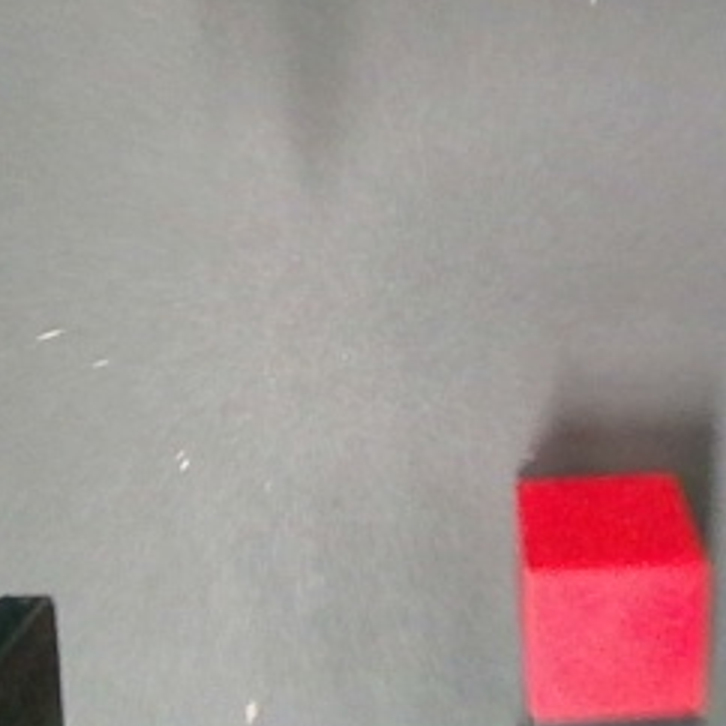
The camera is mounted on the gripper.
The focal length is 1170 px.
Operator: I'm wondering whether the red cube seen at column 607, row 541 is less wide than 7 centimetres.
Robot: Yes.
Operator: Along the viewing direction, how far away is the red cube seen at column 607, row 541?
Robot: 240 millimetres.
